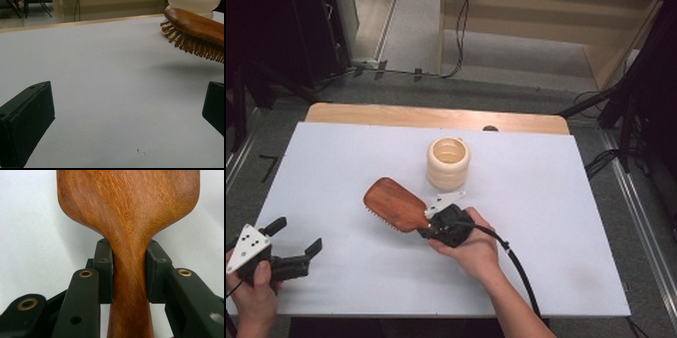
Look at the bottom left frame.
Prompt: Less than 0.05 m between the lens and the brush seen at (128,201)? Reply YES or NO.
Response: NO.

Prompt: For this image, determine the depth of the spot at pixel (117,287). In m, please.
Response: 0.084

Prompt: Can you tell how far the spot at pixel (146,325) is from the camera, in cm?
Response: 8.3

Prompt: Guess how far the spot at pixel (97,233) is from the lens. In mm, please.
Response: 142

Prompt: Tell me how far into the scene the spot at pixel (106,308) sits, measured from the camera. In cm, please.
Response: 10.8

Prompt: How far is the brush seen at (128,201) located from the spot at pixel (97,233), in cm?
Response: 7.5

